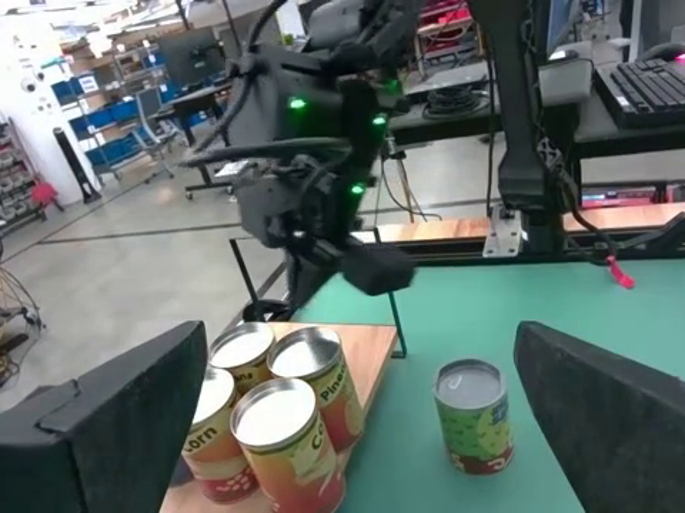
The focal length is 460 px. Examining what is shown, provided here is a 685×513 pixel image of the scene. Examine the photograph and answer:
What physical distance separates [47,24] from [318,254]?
6.365m

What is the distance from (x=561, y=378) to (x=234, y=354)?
37.1 cm

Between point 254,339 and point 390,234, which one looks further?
point 390,234

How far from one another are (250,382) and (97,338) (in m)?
2.727

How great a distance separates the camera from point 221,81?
4479 mm

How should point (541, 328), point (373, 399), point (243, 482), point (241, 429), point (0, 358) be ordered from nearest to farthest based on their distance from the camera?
1. point (541, 328)
2. point (241, 429)
3. point (243, 482)
4. point (373, 399)
5. point (0, 358)

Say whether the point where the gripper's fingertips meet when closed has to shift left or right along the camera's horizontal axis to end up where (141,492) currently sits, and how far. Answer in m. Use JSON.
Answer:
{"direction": "left", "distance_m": 0.039}

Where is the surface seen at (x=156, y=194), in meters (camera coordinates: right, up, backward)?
(-2.193, 0.730, -5.327)

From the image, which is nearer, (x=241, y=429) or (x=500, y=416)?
(x=241, y=429)

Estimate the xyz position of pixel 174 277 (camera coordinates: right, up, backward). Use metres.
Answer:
(-1.190, -0.147, -3.215)

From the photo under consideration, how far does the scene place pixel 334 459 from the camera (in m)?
0.374

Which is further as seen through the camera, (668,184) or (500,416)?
(668,184)

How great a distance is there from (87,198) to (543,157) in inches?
250.27

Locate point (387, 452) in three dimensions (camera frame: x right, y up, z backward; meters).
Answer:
(0.045, -0.198, -0.465)

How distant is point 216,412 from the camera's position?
363 mm

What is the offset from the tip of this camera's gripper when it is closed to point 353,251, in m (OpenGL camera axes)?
(0.003, 0.024, -0.271)

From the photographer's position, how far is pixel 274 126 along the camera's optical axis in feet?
1.021

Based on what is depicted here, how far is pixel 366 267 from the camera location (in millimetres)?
363

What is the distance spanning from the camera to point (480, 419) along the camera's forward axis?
1.271 ft

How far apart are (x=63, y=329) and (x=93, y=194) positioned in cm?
335.6

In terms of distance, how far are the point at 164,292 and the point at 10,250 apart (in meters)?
3.024

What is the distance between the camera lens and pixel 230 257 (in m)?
3.279

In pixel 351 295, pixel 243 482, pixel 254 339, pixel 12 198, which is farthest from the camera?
pixel 12 198

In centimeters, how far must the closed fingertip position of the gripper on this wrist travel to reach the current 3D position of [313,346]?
30.9

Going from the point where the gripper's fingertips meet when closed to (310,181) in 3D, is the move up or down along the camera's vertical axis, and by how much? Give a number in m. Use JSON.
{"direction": "up", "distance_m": 0.078}

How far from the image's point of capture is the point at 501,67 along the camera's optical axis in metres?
0.567

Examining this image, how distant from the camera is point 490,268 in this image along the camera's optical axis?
27.95 inches
